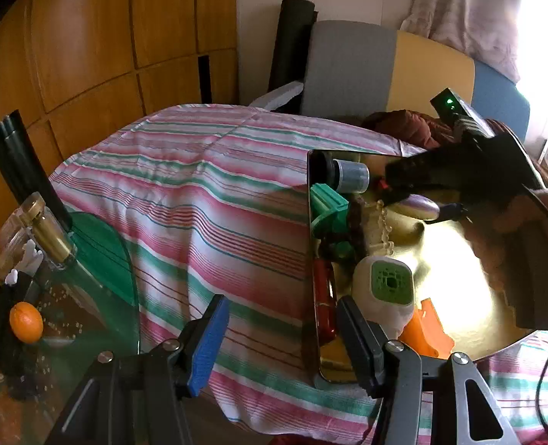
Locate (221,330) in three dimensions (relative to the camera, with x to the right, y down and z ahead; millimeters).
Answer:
(-25, 51, 101)

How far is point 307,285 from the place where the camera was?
0.214 m

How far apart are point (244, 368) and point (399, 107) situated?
41.95 inches

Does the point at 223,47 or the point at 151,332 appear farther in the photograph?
the point at 223,47

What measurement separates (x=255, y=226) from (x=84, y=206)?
312 millimetres

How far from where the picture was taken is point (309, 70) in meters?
0.892

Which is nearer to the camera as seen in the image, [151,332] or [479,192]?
[479,192]

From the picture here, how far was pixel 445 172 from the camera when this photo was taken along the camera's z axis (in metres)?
0.145

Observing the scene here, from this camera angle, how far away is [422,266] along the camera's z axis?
222mm

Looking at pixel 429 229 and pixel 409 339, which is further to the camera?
pixel 429 229

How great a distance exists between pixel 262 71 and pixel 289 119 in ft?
3.156

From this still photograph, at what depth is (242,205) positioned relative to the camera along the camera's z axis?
0.988 ft

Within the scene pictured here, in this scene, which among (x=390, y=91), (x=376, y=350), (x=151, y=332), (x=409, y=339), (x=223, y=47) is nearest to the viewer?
(x=376, y=350)

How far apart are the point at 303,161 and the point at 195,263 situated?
24.7 cm

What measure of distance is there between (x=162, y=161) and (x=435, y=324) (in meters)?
0.469

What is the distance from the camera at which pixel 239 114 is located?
561 mm

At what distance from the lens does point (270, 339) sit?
17.5 centimetres

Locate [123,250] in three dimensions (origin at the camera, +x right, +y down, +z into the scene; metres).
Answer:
(-0.182, 0.031, 0.242)

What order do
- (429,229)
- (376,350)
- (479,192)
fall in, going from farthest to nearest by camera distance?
(429,229), (479,192), (376,350)

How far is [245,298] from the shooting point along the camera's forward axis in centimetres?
20.4

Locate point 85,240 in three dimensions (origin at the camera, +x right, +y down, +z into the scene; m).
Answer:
(-0.271, 0.021, 0.257)

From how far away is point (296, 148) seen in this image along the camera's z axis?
410 mm

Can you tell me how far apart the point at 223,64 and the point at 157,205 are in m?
1.167
